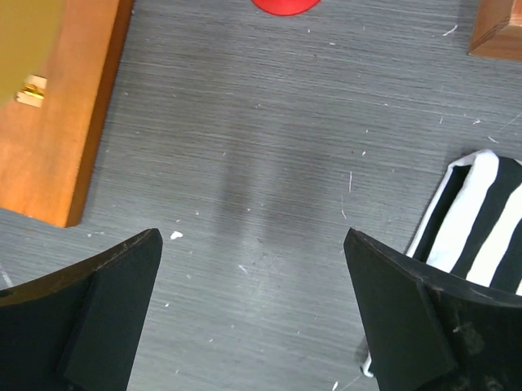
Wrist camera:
With respect to the gripper, is the black-and-white striped cloth at <468, 236> located on the left or on the right?
1: right
2: left

1

Robot, how far forward along the tool axis is the black-and-white striped cloth at <468, 236> from your fingertips?
1: 1.2 cm
2: 2.9 cm
3: 1.9 cm
4: 4.5 cm

4

